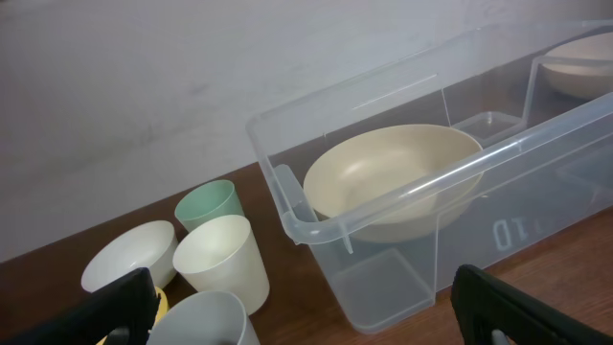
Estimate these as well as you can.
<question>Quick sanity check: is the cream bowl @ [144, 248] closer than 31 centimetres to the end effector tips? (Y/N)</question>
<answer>N.</answer>
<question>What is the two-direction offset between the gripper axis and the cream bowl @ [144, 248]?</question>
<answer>Left 23.3 centimetres; down 21.8 centimetres.</answer>
